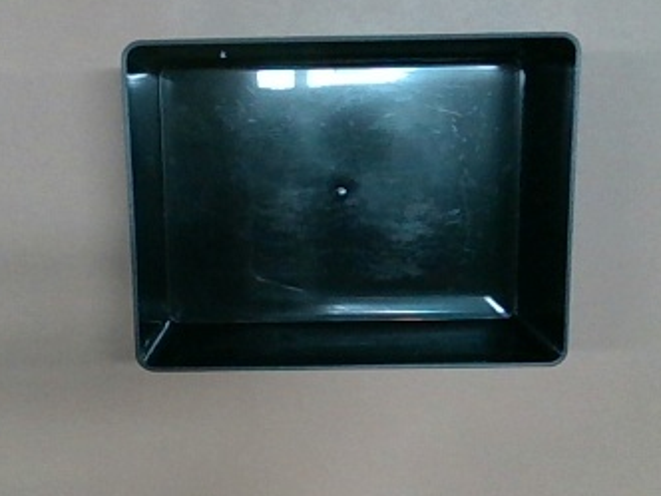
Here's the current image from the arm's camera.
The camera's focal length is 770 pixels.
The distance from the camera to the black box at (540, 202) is 0.632 metres.
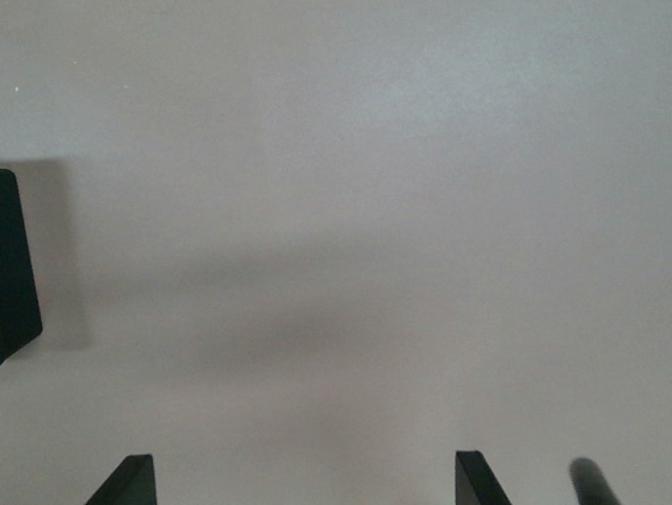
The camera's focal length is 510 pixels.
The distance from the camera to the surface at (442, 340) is 0.657 metres.
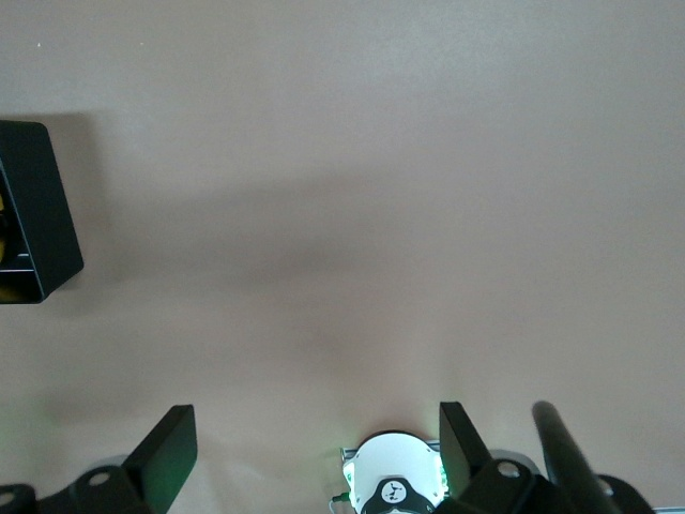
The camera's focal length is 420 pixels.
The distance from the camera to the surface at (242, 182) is 0.591 metres.
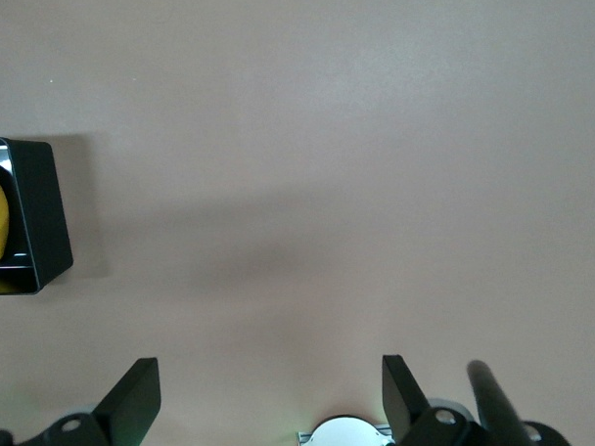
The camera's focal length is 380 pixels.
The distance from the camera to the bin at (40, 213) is 0.590 metres.
